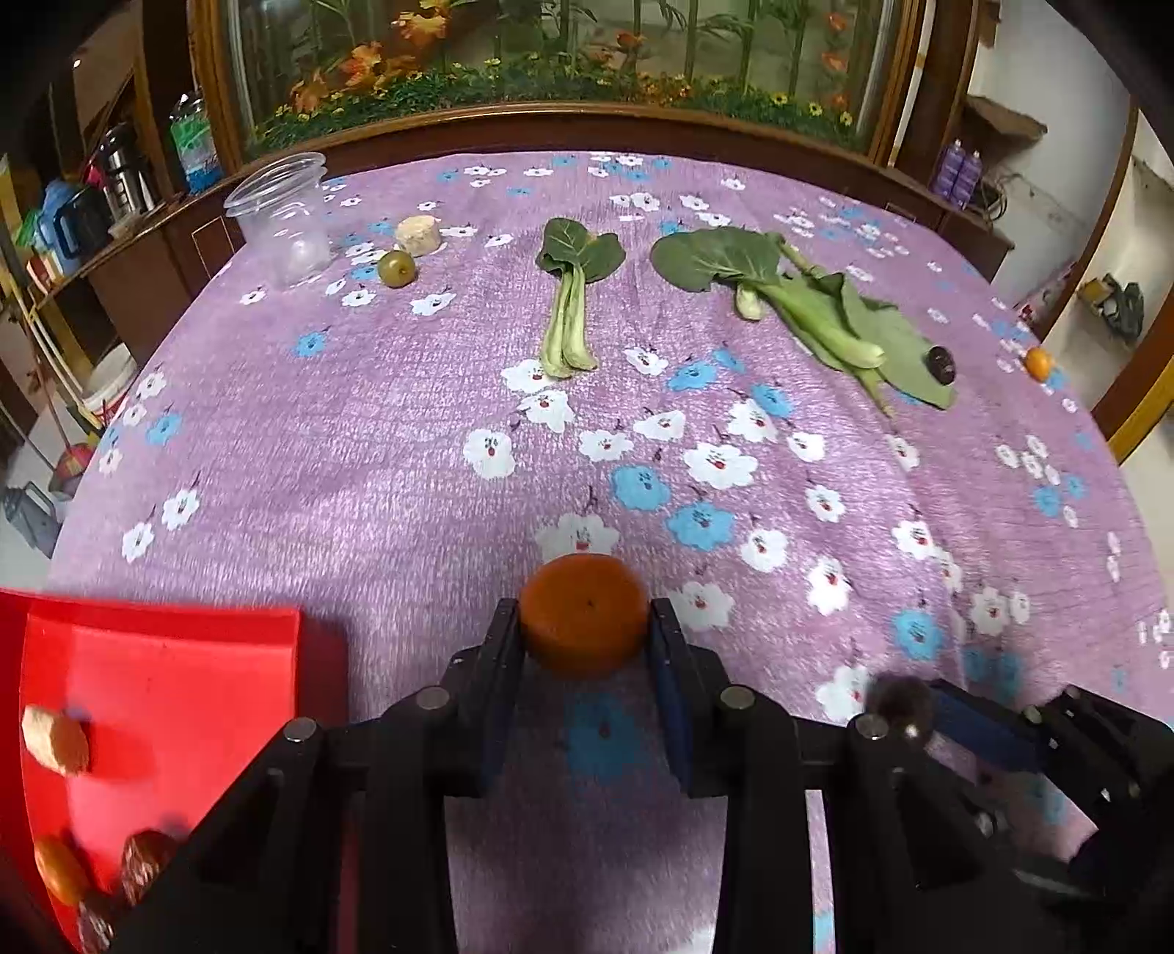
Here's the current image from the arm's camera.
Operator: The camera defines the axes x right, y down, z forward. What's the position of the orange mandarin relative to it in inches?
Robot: [0.0, 1.1, 4.1]
